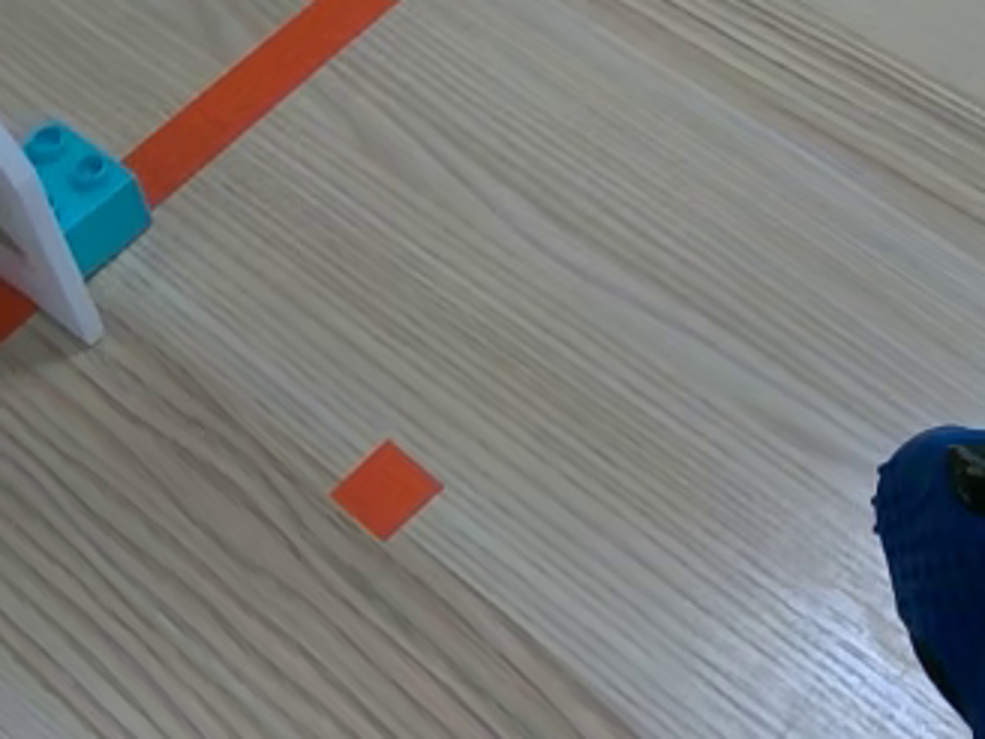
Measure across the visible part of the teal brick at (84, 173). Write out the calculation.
Real size ~ 3.6 cm
Endpoints: (61, 123), (120, 251)
Size in the image = sqrt((120 - 61)**2 + (251 - 123)**2) = 141 px
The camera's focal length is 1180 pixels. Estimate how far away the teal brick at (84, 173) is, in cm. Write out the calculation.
Depth = focal length * real size / size in the image = 1180 * 3.6 / 141 = 30.1 cm
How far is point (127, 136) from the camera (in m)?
0.332
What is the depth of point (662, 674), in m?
0.264
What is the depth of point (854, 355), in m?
0.297
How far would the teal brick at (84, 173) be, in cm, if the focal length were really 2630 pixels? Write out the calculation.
Depth = focal length * real size / size in the image = 2630 * 3.6 / 141 = 67.1 cm
